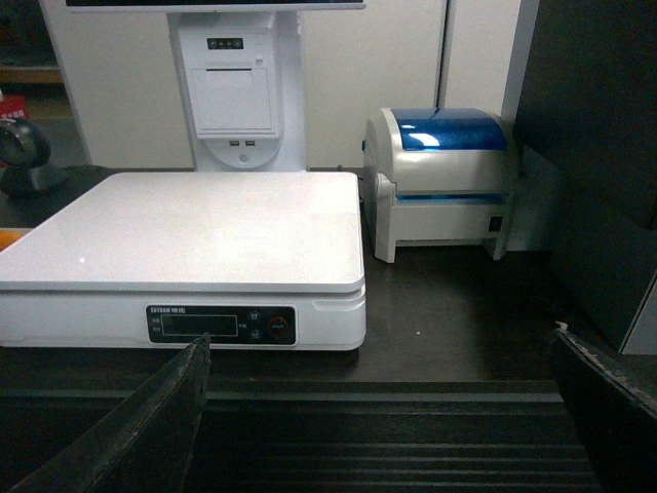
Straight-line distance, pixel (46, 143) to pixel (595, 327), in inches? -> 36.0 in
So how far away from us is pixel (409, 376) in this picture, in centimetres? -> 37.8 cm
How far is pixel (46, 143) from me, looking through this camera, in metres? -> 0.763 m
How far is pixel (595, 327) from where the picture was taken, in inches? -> 17.0 in
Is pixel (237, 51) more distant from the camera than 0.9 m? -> No
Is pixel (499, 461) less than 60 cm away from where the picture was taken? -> Yes
